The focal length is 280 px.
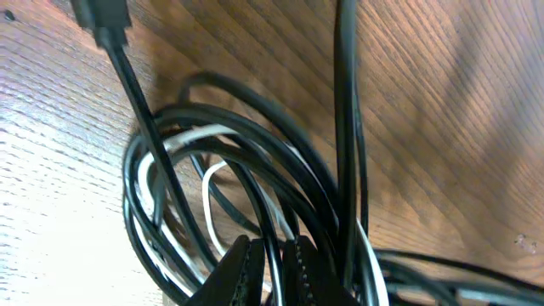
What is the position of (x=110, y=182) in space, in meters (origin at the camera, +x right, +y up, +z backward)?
(-0.079, -0.014, -0.133)

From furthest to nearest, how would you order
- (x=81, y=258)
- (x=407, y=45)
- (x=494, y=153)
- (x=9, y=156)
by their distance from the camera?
1. (x=494, y=153)
2. (x=407, y=45)
3. (x=81, y=258)
4. (x=9, y=156)

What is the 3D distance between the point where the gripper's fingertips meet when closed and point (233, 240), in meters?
0.084

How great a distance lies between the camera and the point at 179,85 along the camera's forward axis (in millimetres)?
131

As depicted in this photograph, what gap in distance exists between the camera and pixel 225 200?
0.524 ft

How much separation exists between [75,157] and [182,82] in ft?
0.192

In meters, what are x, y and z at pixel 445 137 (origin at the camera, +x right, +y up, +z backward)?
(0.142, 0.013, -0.227)

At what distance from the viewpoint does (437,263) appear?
0.960 feet

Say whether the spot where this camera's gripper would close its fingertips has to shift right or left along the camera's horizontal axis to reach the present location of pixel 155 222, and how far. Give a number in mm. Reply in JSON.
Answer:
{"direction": "left", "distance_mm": 61}

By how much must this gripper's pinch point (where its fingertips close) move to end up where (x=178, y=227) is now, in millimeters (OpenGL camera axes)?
(-52, -7, -57)

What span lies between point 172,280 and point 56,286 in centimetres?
5.6

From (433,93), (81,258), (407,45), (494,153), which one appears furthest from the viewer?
(494,153)

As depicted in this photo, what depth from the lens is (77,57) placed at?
11.2 cm

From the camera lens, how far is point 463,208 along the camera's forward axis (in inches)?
10.91

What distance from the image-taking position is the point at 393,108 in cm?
19.2

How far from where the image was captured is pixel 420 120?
0.682 feet

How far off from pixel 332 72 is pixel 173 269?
14.6 centimetres

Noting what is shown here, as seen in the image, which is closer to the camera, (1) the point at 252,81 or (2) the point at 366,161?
(1) the point at 252,81

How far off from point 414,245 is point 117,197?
255 mm

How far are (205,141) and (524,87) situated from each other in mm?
298

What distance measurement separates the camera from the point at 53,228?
129mm

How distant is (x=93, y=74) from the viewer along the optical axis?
0.116 meters

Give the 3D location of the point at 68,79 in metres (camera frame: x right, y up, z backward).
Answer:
(-0.085, 0.031, -0.113)

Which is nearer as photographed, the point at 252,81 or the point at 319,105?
the point at 252,81

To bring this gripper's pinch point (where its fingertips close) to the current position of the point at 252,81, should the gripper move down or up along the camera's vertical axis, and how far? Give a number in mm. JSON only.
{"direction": "up", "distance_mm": 72}

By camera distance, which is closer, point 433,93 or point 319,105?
point 319,105

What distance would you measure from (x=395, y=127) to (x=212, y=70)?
0.136m
